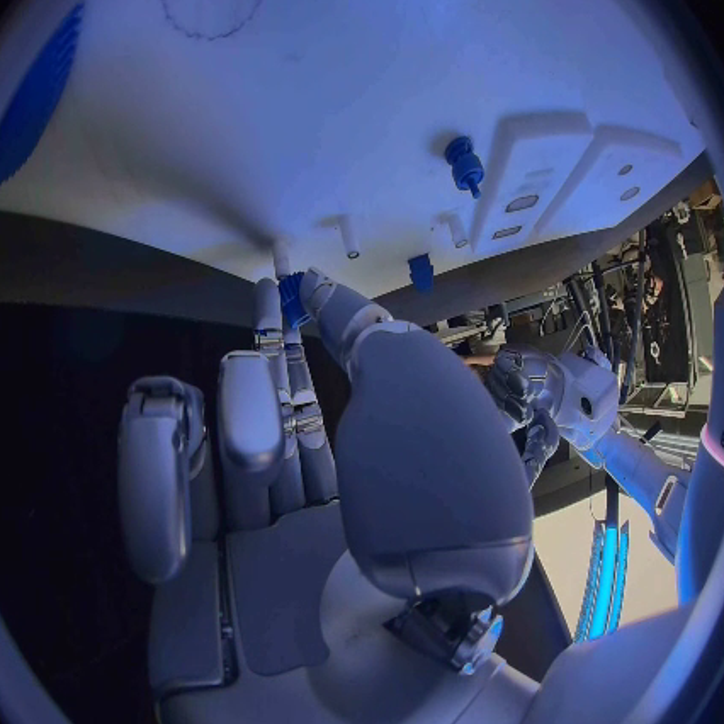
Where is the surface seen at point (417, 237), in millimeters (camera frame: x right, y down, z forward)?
(41, -72, 155)

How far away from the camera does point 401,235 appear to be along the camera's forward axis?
149 mm

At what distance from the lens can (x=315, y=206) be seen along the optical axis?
10.1cm

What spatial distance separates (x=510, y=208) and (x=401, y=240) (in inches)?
3.04

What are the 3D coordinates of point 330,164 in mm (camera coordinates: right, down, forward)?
(-11, -64, 80)

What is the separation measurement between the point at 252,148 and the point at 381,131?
0.155ft

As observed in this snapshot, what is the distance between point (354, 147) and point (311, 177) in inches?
0.82

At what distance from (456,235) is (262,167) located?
120 mm

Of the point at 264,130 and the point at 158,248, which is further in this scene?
the point at 158,248

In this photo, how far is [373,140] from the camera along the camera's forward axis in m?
0.073

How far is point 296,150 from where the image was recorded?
0.069 metres

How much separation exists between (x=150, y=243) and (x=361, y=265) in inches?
5.71

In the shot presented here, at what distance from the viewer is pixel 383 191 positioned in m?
0.103

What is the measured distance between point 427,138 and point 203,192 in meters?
0.092

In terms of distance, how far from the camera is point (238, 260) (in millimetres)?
119

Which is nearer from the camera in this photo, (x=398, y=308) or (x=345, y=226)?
(x=345, y=226)

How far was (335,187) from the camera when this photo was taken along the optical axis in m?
0.093

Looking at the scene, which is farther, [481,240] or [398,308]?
[398,308]

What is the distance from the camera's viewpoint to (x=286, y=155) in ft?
0.226

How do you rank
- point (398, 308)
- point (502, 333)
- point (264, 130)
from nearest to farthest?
1. point (264, 130)
2. point (398, 308)
3. point (502, 333)

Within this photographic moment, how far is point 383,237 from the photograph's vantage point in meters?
0.145

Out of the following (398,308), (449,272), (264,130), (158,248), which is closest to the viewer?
(264,130)

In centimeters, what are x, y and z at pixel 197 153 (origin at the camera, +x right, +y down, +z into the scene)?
(-5.3, -5.7, 5.2)
